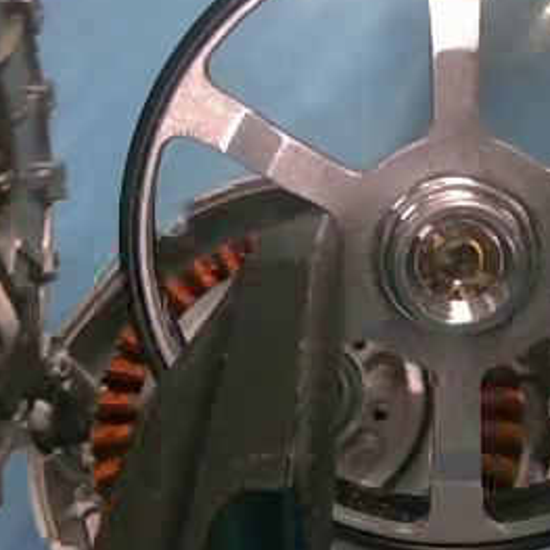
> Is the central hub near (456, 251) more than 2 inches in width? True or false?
false
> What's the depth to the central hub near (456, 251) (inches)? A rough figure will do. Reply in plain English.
4 inches or so.
